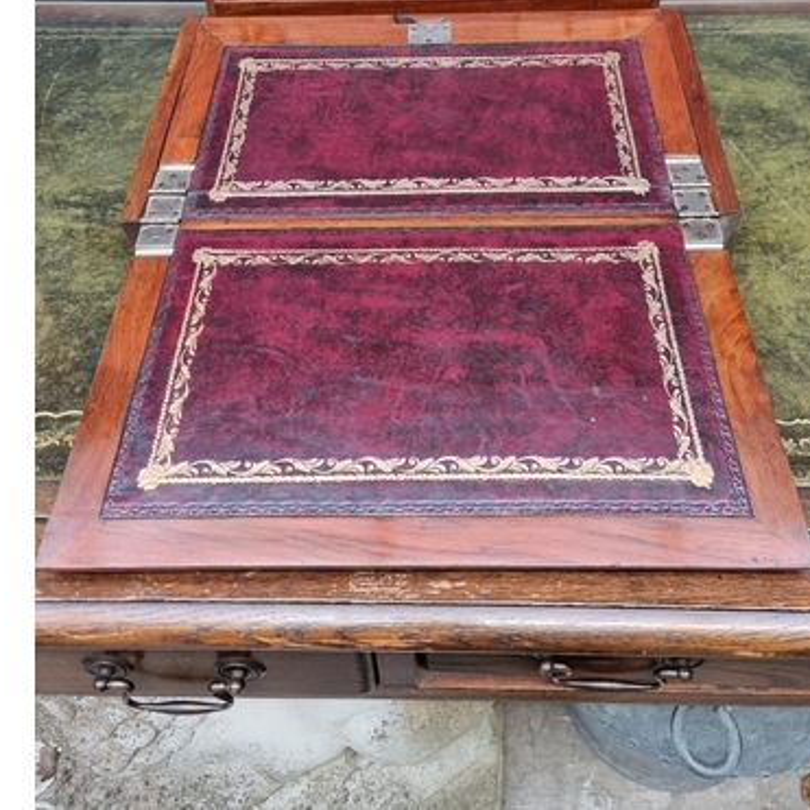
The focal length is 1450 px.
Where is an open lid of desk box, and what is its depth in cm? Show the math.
Position in the image: (426, 346)
Edge pixels: (99, 365), (747, 332)
Apparent size = √((747 − 99)² + (365 − 332)²) = 649 px
True size ≈ 36.1 cm
Depth = focal length × true size / apparent size = 1450 × 36.1 / 649 = 80.7 cm
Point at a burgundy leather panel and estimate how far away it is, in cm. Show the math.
Position in the image: (426, 378)
Edge pixels: (138, 383), (715, 374)
Apparent size = √((715 − 138)² + (383 − 374)²) = 577 px
True size ≈ 32.2 cm
Depth = focal length × true size / apparent size = 1450 × 32.2 / 577 = 80.9 cm
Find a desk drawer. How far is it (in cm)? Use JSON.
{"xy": [623, 680], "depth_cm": 82.0}
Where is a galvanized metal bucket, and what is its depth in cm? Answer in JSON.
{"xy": [706, 741], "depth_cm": 120.8}
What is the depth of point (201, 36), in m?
1.041
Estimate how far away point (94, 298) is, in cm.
93.3
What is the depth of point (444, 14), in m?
1.063
